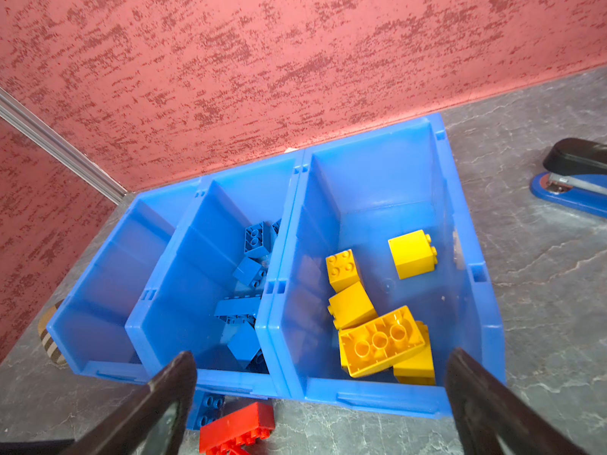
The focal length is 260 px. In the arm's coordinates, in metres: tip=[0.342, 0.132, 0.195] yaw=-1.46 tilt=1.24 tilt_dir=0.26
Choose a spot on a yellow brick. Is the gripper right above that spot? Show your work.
Yellow brick: at (343, 273)
Going straight down, the gripper lands at: (402, 429)
Gap right in the picture ~ -0.030 m
Gap up in the picture ~ 0.123 m
Picture right, in the arm's axes = (cos(yaw), sin(yaw)) = (cos(-1.46), sin(-1.46)) = (0.111, -0.994)
Picture up, in the arm's axes = (-sin(yaw), cos(yaw)) = (0.994, 0.111)
Move = gap right * picture right + gap up * picture up = -0.030 * (0.111, -0.994) + 0.123 * (0.994, 0.111) = (0.119, 0.043) m
Goal = tip + move = (0.342, 0.132) + (0.119, 0.043) = (0.461, 0.175) m
Length of the move = sqrt(0.119**2 + 0.043**2) = 0.127 m
Lined up (within 0.02 m)? 0.127 >= 0.02, so no
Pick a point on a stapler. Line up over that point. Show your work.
Stapler: at (606, 181)
Going straight down, the gripper lands at: (402, 429)
Gap right in the picture ~ 0.225 m
Gap up in the picture ~ 0.161 m
Picture right, in the arm's axes = (cos(yaw), sin(yaw)) = (cos(-1.46), sin(-1.46)) = (0.111, -0.994)
Picture up, in the arm's axes = (-sin(yaw), cos(yaw)) = (0.994, 0.111)
Move = gap right * picture right + gap up * picture up = 0.225 * (0.111, -0.994) + 0.161 * (0.994, 0.111) = (0.185, -0.206) m
Goal = tip + move = (0.342, 0.132) + (0.185, -0.206) = (0.527, -0.074) m
Length of the move = sqrt(0.185**2 + (-0.206)**2) = 0.277 m
Lined up already (within 0.02 m)? 0.277 >= 0.02, so no
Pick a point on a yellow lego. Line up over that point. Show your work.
Yellow lego: at (414, 253)
Going straight down, the gripper lands at: (402, 429)
Gap right in the picture ~ 0.046 m
Gap up in the picture ~ 0.134 m
Picture right, in the arm's axes = (cos(yaw), sin(yaw)) = (cos(-1.46), sin(-1.46)) = (0.111, -0.994)
Picture up, in the arm's axes = (-sin(yaw), cos(yaw)) = (0.994, 0.111)
Move = gap right * picture right + gap up * picture up = 0.046 * (0.111, -0.994) + 0.134 * (0.994, 0.111) = (0.138, -0.031) m
Goal = tip + move = (0.342, 0.132) + (0.138, -0.031) = (0.480, 0.101) m
Length of the move = sqrt(0.138**2 + (-0.031)**2) = 0.141 m
Lined up already (within 0.02 m)? 0.141 >= 0.02, so no
